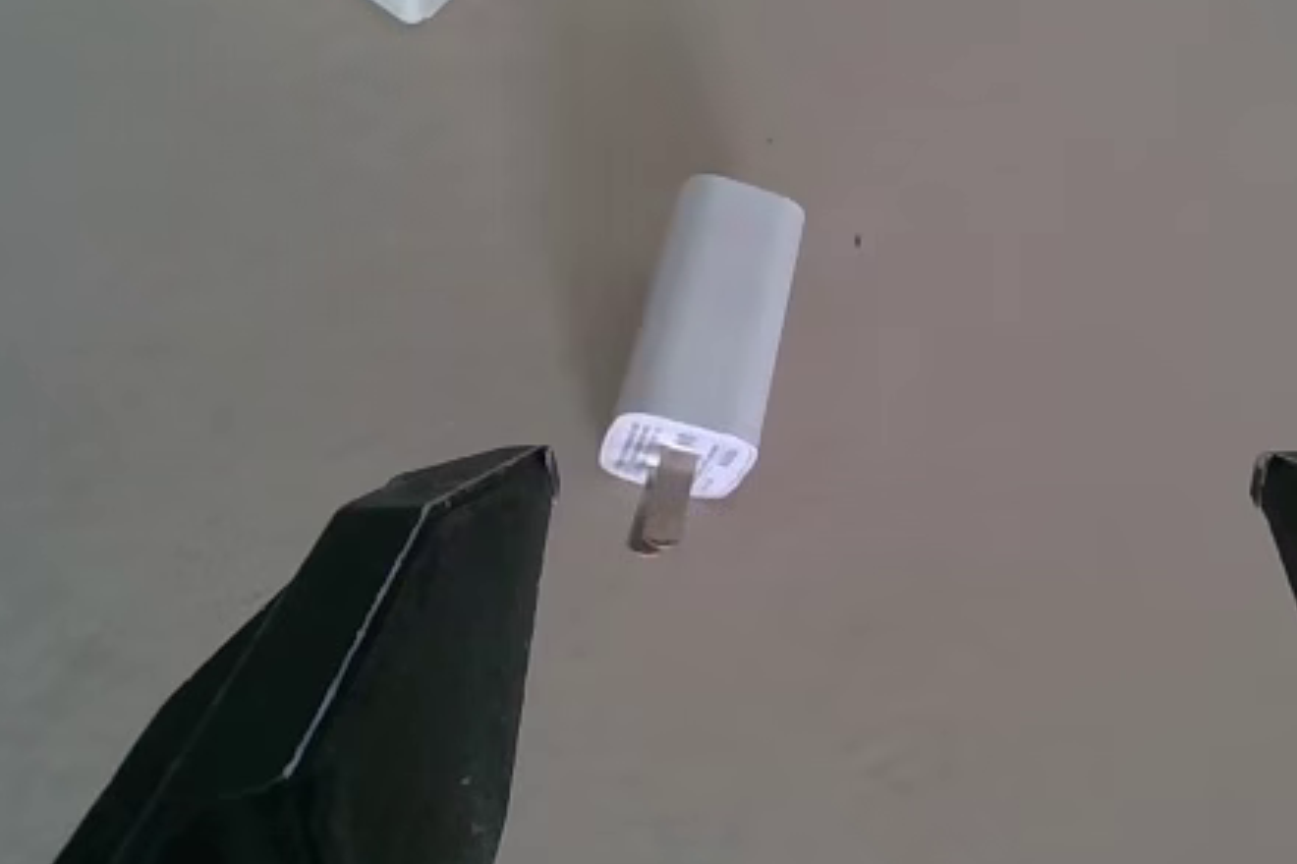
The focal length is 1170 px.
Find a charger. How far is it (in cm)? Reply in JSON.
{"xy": [711, 337], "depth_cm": 19.5}
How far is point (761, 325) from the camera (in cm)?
20.0
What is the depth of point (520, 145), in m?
0.234
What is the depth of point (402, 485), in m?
0.085
